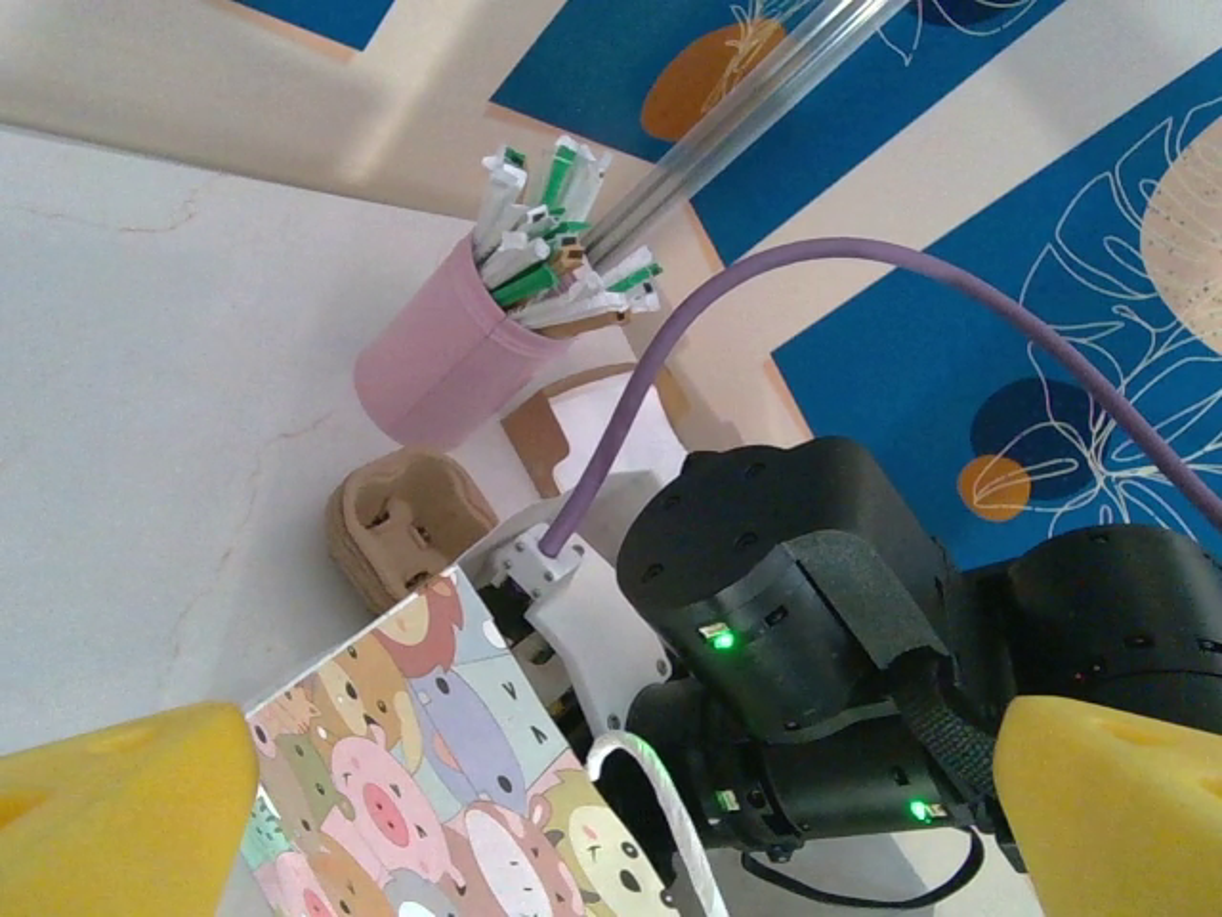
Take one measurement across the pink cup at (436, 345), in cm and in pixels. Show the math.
True size ≈ 9.9 cm
Edges: (401, 309), (498, 409)
Size in the image = √((498 - 401)² + (409 - 309)²) = 139 px
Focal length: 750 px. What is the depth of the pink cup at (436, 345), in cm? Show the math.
Depth = focal length · true size / size in the image = 750 · 9.9 / 139 = 53.4 cm
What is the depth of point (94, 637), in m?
0.38
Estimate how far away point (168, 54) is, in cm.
49.3
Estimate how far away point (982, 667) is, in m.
0.20
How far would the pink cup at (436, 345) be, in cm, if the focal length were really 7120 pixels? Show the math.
Depth = focal length · true size / size in the image = 7120 · 9.9 / 139 = 507.1 cm
